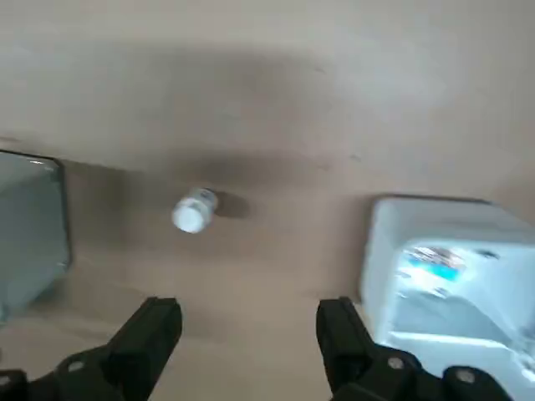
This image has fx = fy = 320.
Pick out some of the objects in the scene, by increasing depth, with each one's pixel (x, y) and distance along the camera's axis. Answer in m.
- small white bottle: [194, 212]; 0.339 m
- white plastic bin: [446, 283]; 0.394 m

